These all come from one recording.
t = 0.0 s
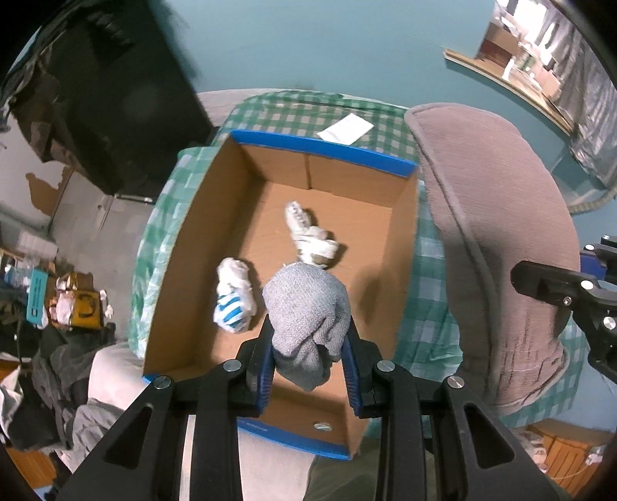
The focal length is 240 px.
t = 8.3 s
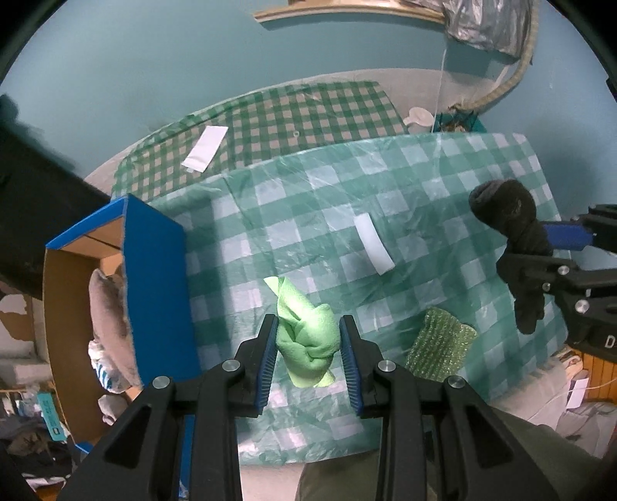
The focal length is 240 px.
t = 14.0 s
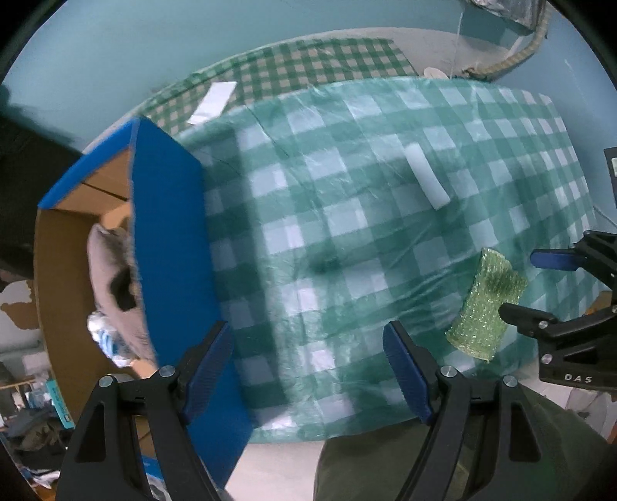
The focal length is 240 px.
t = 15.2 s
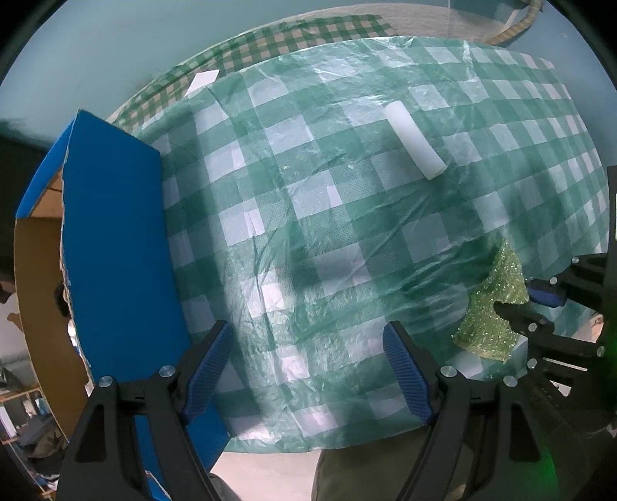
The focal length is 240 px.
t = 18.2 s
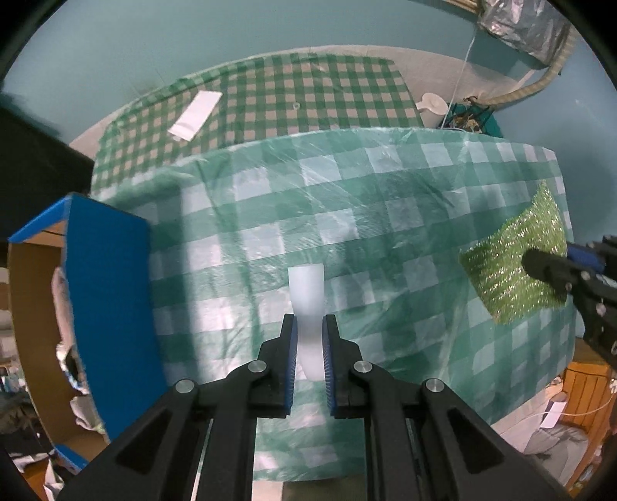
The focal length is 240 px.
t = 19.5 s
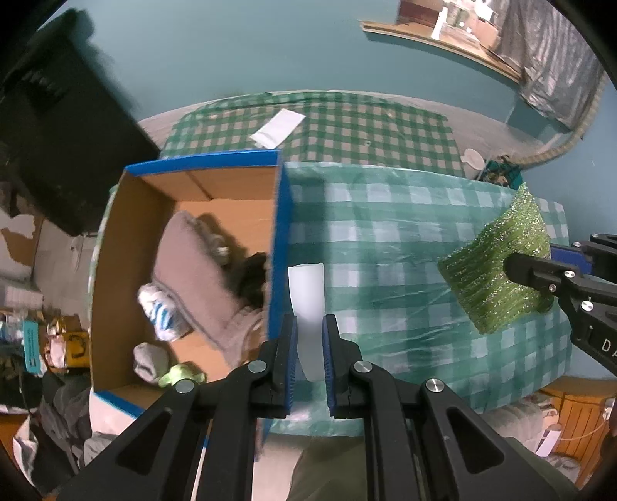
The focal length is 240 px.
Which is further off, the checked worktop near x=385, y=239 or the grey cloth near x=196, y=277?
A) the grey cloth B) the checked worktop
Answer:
B
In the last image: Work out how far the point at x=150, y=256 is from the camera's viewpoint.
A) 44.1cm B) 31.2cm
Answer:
B
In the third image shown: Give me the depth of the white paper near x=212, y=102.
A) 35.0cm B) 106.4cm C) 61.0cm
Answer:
C
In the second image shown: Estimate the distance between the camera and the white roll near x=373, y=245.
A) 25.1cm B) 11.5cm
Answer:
A
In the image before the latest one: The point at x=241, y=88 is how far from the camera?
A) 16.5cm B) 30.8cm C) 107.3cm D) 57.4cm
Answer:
D
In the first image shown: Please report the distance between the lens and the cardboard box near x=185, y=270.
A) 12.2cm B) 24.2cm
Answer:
B
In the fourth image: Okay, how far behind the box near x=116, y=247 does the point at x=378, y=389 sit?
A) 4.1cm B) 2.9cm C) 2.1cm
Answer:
A
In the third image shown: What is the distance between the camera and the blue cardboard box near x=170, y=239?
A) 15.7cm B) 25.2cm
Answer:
A
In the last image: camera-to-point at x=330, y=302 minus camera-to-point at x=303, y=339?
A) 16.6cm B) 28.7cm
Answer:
A
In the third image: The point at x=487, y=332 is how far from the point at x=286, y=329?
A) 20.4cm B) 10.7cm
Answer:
A
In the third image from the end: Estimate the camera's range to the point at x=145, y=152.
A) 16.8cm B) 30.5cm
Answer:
A
